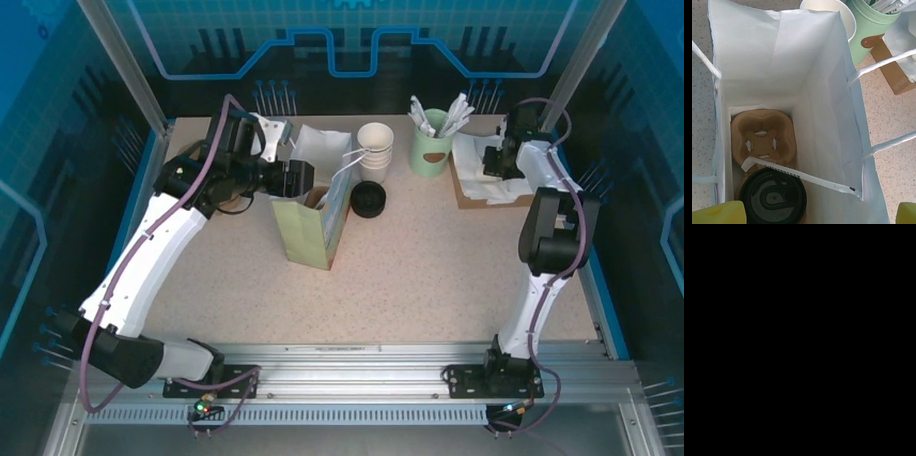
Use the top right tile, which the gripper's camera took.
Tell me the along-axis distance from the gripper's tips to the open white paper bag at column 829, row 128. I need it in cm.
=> roughly 14.7 centimetres
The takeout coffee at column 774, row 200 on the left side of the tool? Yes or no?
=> yes
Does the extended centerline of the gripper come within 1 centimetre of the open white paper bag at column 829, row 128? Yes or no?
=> no
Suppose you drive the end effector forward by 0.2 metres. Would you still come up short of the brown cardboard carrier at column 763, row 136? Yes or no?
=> yes
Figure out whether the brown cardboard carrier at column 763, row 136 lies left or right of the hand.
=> left
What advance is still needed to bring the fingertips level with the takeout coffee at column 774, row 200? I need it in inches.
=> roughly 5.5 inches
